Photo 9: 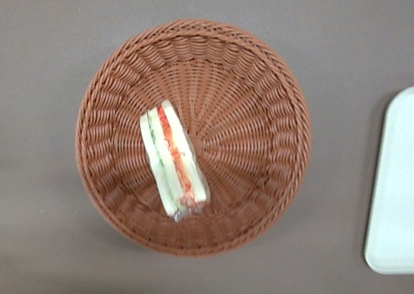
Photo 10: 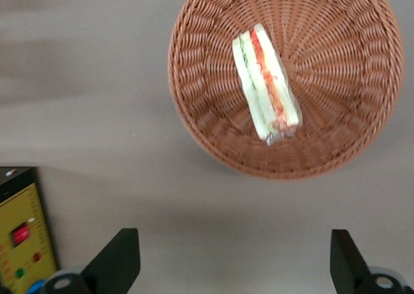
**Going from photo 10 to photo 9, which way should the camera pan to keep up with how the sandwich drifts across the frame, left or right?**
left

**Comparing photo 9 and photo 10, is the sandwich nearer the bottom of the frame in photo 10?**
no

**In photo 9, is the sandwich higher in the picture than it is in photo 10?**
no

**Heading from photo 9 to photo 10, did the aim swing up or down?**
down

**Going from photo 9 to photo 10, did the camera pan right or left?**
left

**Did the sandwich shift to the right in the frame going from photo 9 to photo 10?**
yes

